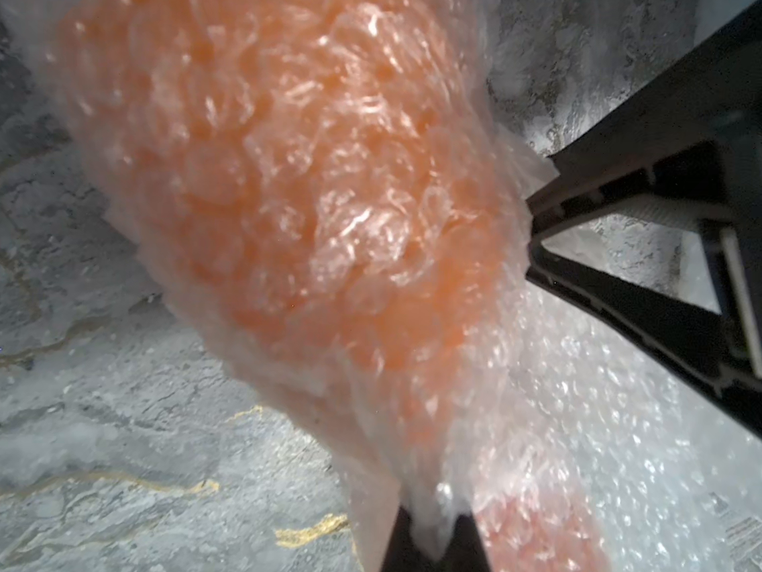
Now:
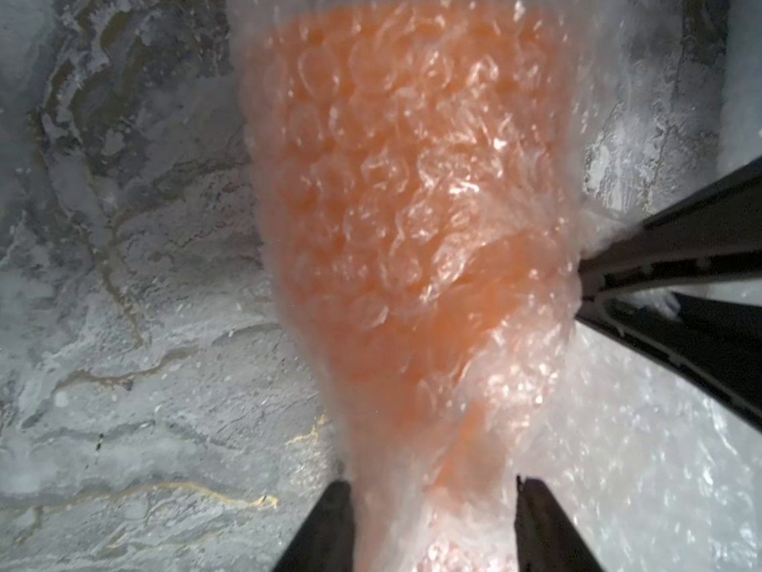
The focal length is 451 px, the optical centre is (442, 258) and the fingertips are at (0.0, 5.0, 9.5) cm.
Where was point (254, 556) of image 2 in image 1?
[196, 547]
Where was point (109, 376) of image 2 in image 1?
[2, 355]
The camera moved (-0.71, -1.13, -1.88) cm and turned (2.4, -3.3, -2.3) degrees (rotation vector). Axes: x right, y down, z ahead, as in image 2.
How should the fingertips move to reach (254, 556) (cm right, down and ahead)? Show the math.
In image 1: (196, 547)
Lens distortion: small
Without the rotation = (196, 547) rotated by (-2.4, 3.3, 2.3) degrees = (211, 555)
Shift in x = 211 - 254 = -43 px
Pixels from centre = 211 - 442 = -231 px
Depth = (focal length * move right - pixels from centre * move ahead) / shift = (451 * (-0.71) - (-231) * (-1.88)) / (-43) = (-320.21 - 434.28) / (-43) = -754.49 / (-43) = 17.5 cm
Right of the camera ≈ -7.3 cm
Down from the camera ≈ 10.8 cm
Offset = (right, down, depth) - fingertips = (-7.3, 10.8, 17.5) - (0.0, 5.0, 9.5) = (-7.3, 5.8, 8.0) cm
Between the fingers? no
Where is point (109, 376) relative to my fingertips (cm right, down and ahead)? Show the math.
In image 1: (2, 355)
Lens distortion: small
Without the rotation = (2, 355) rotated by (-2.4, 3.3, 2.3) degrees = (43, 353)
Shift in x = 43 - 109 = -66 px
Pixels from centre = 43 - 442 = -399 px
Depth = (focal length * move right - pixels from centre * move ahead) / shift = (451 * (-0.71) - (-399) * (-1.88)) / (-66) = (-320.21 - 750.12) / (-66) = -1070.33 / (-66) = 16.2 cm
Right of the camera ≈ -12.0 cm
Down from the camera ≈ 4.0 cm
Offset = (right, down, depth) - fingertips = (-12.0, 4.0, 16.2) - (0.0, 5.0, 9.5) = (-12.0, -1.0, 6.7) cm
Between the fingers? no
